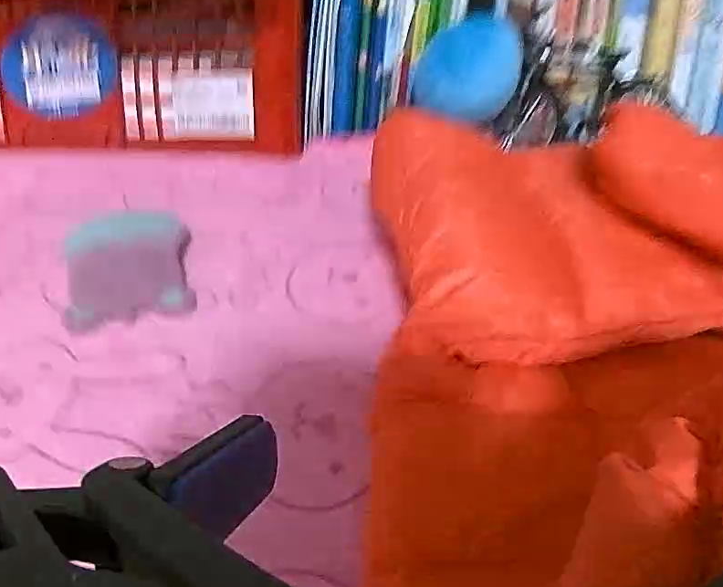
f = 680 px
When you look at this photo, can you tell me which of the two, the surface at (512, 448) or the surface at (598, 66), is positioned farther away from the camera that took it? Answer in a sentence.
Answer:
It's the surface at (598, 66).
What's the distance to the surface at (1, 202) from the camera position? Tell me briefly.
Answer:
Close to 38.8 cm.
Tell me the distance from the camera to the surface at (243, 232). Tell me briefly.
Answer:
36.1 cm.
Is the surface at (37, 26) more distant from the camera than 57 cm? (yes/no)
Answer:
No
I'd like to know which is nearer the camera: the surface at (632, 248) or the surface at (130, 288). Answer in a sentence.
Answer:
The nearer one is the surface at (632, 248).
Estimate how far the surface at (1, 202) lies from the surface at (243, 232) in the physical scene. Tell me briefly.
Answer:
Estimated: 17.2 cm.
